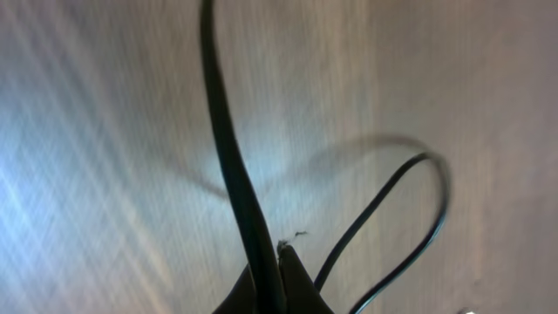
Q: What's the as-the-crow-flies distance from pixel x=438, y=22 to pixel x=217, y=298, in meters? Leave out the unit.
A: 0.254
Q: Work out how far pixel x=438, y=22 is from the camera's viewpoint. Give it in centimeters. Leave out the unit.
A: 20.0
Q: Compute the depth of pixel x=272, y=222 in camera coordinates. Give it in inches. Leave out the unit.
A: 7.9
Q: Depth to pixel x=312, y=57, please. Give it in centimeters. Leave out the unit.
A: 18.0
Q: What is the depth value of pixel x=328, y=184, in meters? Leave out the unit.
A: 0.207
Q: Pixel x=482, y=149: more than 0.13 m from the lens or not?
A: yes
